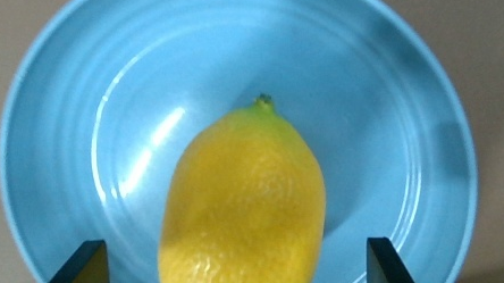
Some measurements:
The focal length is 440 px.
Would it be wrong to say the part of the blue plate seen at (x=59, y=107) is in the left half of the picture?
no

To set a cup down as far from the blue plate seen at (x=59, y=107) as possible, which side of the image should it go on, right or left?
right

